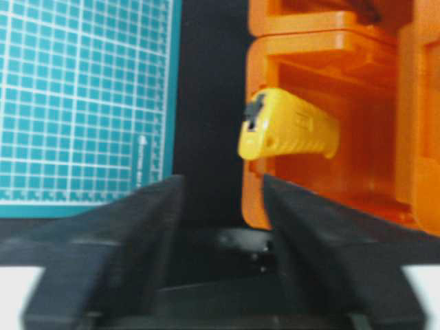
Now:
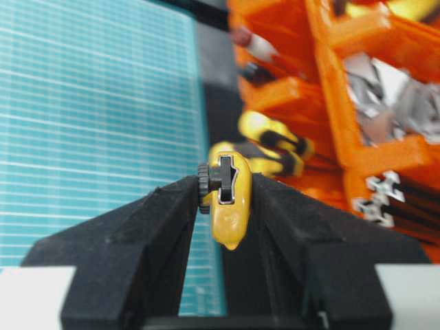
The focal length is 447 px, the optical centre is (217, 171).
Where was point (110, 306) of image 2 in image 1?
on the gripper
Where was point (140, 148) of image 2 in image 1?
out of view
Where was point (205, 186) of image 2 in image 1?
moved
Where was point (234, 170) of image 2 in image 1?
moved
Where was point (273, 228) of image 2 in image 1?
on the gripper
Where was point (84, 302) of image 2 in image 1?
on the gripper
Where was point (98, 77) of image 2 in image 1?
out of view
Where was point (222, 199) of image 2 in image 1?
moved
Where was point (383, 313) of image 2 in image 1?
on the gripper
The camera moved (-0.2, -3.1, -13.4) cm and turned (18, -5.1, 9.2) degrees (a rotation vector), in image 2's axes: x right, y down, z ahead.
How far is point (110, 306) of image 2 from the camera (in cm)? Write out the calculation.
In image 1: it moves with the camera, so can't triangulate
Estimated depth ~ 7.6 cm
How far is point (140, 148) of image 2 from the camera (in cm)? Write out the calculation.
In image 1: out of view, so can't triangulate
Estimated depth ~ 50.5 cm
